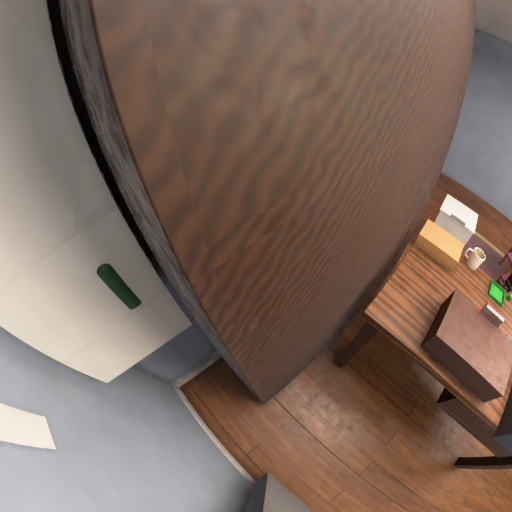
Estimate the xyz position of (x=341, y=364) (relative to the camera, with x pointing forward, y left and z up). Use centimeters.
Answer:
(133.6, -55.7, -70.7)

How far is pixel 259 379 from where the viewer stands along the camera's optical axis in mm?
592

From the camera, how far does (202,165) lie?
123 millimetres

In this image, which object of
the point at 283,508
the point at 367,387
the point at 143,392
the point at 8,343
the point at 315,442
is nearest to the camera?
the point at 8,343

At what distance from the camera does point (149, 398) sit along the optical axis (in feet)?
2.705

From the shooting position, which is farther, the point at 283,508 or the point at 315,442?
the point at 315,442

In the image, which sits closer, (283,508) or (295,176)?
(295,176)

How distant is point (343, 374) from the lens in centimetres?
136.3

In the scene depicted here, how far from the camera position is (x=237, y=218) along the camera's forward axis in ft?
0.554

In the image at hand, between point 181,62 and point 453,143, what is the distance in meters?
4.475

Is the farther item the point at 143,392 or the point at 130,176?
the point at 143,392

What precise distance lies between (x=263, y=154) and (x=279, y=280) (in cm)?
16.7

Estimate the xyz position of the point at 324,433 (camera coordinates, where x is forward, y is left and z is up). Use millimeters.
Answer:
(1119, -429, -1111)

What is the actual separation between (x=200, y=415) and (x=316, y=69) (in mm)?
1678

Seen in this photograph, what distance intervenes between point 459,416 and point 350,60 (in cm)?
138.2

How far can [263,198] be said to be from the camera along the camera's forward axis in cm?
17.5

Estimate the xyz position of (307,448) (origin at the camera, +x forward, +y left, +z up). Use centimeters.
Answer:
(106.7, -31.7, -118.5)

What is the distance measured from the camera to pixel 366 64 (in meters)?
0.151

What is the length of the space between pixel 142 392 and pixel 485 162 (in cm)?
486.6

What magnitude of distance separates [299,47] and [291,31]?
1.3cm

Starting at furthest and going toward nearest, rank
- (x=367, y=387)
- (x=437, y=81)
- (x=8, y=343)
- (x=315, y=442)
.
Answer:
(x=367, y=387)
(x=315, y=442)
(x=437, y=81)
(x=8, y=343)

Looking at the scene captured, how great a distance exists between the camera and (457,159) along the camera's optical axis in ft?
8.629

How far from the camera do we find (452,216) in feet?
4.947
